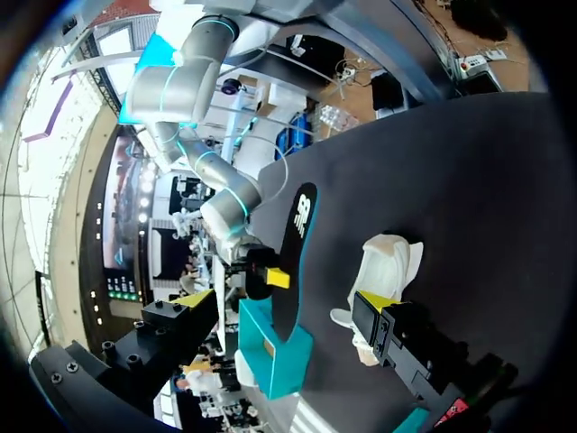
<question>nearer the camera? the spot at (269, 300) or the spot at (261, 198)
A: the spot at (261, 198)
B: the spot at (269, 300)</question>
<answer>A</answer>
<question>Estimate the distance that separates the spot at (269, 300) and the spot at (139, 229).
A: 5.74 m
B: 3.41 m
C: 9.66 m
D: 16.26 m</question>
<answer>A</answer>
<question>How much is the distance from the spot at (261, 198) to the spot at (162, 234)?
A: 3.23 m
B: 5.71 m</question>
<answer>B</answer>
